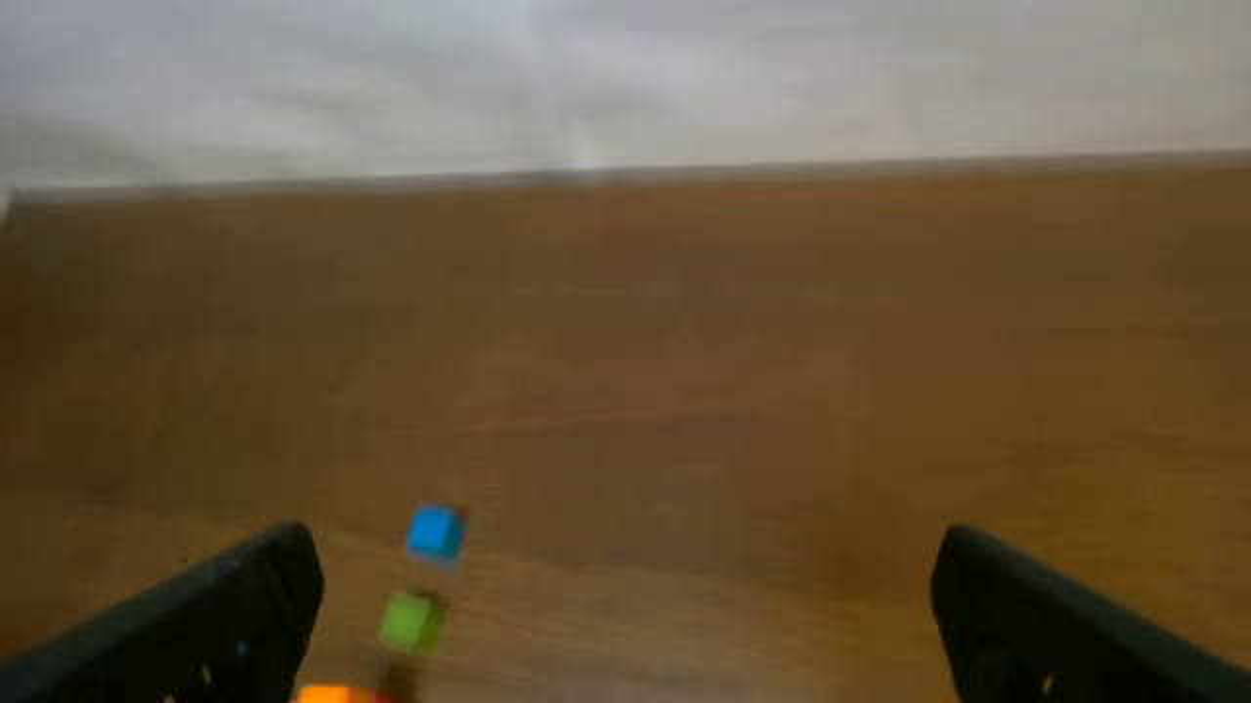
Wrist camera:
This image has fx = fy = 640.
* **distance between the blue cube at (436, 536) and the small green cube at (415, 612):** 2 inches.
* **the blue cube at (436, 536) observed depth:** 17 inches.
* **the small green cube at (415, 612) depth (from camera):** 16 inches.
